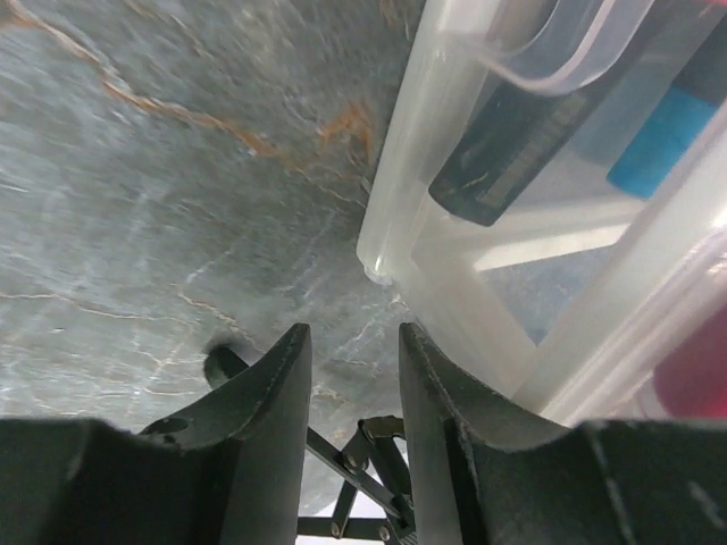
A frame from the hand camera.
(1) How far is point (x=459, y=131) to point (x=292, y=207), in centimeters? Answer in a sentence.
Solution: Between point (x=459, y=131) and point (x=292, y=207), the distance is 4.9 centimeters.
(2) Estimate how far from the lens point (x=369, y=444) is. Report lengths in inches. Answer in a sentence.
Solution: Point (x=369, y=444) is at a depth of 9.1 inches.
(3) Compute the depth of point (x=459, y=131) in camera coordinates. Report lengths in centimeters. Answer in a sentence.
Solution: Relative to the camera, point (x=459, y=131) sits at a depth of 13.2 centimeters.
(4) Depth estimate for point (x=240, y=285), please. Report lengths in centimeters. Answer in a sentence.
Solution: The camera is separated from point (x=240, y=285) by 13.9 centimeters.
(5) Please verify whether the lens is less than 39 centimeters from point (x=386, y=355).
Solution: yes
